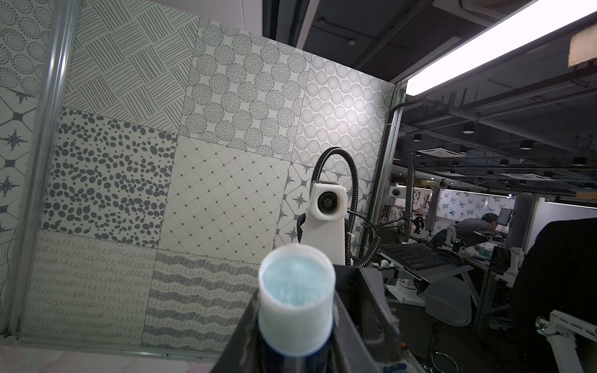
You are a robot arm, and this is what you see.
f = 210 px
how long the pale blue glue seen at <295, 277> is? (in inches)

approximately 0.8 in

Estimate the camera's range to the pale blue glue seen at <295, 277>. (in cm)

approximately 6.9 cm

